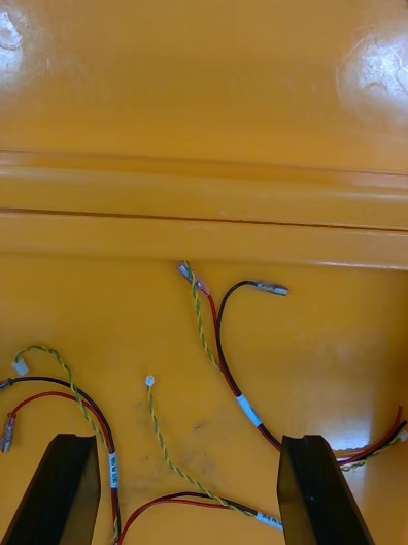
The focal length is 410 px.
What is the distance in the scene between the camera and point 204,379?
0.767 feet

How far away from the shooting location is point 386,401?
0.246 m

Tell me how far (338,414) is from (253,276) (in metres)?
0.101

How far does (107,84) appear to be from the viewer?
18.8cm

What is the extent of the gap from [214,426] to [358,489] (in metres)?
0.103

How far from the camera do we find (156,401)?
23.6 centimetres

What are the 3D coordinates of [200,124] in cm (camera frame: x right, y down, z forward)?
(-0.2, -7.3, 19.6)

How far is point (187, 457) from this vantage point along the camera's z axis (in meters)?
0.247

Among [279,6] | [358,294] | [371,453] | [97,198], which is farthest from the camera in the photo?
[371,453]

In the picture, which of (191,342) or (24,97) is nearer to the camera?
(24,97)

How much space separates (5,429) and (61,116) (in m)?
0.175

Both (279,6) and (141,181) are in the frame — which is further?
(279,6)

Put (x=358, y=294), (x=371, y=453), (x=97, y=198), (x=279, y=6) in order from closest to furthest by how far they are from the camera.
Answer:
(x=97, y=198) < (x=279, y=6) < (x=358, y=294) < (x=371, y=453)

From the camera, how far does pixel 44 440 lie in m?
0.238

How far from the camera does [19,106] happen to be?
18.8 cm

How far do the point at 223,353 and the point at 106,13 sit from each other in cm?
18.0

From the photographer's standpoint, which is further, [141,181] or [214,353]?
[214,353]

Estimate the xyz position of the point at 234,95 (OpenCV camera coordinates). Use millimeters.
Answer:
(15, -86, 193)

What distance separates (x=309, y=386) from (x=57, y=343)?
0.145m

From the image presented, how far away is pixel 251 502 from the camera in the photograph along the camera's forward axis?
0.259 meters

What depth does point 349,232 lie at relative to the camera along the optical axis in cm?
15.1

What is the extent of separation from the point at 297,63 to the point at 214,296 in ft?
0.405

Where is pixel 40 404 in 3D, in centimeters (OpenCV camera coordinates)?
(-9.3, 7.4, 23.1)
